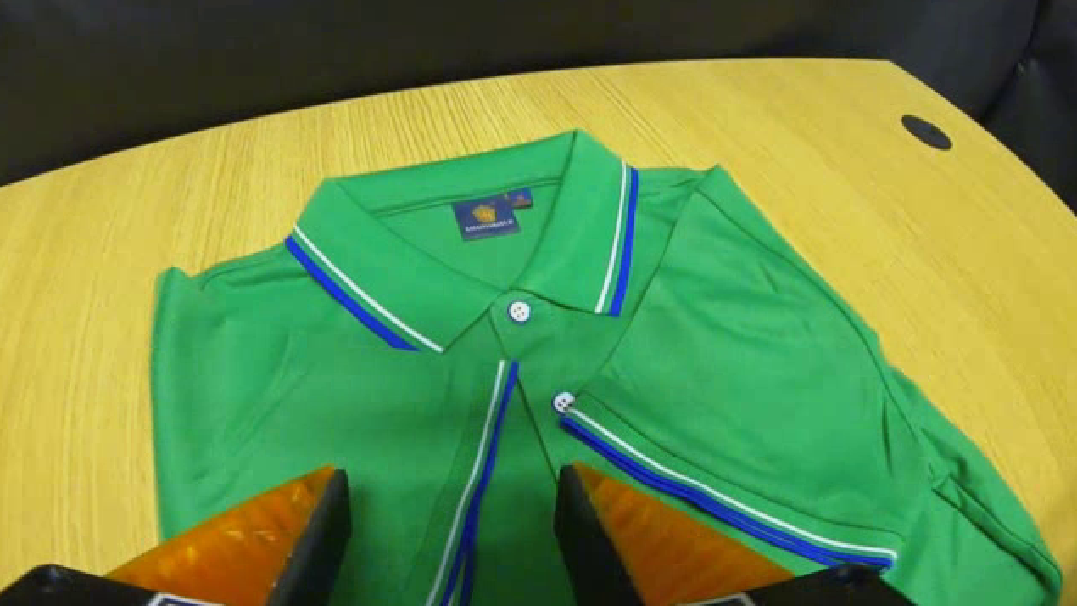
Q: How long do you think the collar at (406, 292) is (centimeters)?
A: 15.4
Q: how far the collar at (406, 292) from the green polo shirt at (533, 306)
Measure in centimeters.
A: 5.4
